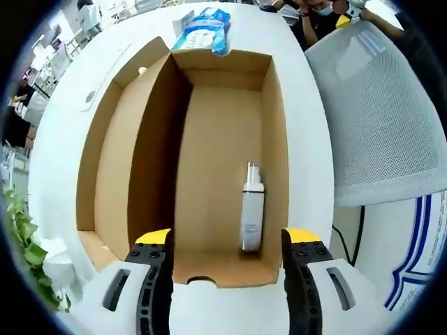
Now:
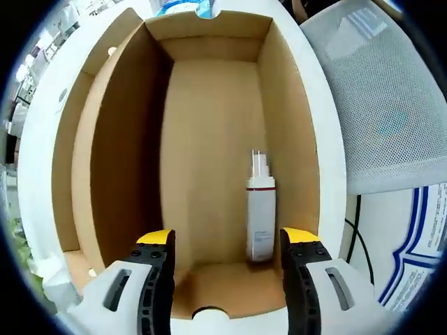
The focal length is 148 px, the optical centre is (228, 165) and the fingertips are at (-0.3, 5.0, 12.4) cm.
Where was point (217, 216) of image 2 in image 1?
[218, 211]
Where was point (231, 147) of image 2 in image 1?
[233, 159]
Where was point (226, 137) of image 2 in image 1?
[230, 151]
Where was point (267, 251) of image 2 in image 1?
[254, 242]
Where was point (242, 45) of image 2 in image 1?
[248, 77]
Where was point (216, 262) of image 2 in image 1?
[214, 247]
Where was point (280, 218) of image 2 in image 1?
[267, 216]
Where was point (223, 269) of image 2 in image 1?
[218, 253]
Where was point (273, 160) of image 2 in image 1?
[264, 171]
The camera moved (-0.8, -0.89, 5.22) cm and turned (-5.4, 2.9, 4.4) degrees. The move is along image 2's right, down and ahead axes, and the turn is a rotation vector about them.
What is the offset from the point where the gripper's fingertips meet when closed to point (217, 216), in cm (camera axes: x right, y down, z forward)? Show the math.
Same point in image 1: (218, 211)
Lens distortion: small
With the camera's turn undone = (218, 211) rotated by (5.4, -2.9, -4.4) degrees = (214, 197)
Shift in y = 197 - 216 = -19 px
Pixels from centre = 197 - 165 = 32 px
Depth = (focal length × move down - pixels from centre × move ahead) / shift = (148 × (-0.89) - 32 × 5.22) / (-19) = (-131.72 - 167.04) / (-19) = -298.76 / (-19) = 15.7 cm
Right of the camera ≈ -1.2 cm
Down from the camera ≈ 5.7 cm
From the fingertips = (right, down, depth) - fingertips = (-1.2, 5.7, 15.7) - (-0.3, 5.0, 12.4) = (-0.9, 0.7, 3.3) cm
Would closing now pinch that exact spot? no
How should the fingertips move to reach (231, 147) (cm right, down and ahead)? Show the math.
Same point in image 1: (233, 159)
Lens distortion: small
With the camera's turn undone = (233, 159) rotated by (5.4, -2.9, -4.4) degrees = (225, 145)
Shift in x = 225 - 231 = -6 px, too small to triangulate
Depth by eye ≈ 16.8 cm
Right of the camera = (x - centre x) × depth / focal length = (231 - 228) × 16.8 / 148 = 0.3 cm
Down from the camera = (y - centre y) × depth / focal length = (147 - 165) × 16.8 / 148 = -2.0 cm
From the fingertips = (right, down, depth) - fingertips = (0.3, -2.0, 16.8) - (-0.3, 5.0, 12.4) = (0.6, -7.0, 4.4) cm
Would closing now pinch that exact spot? no
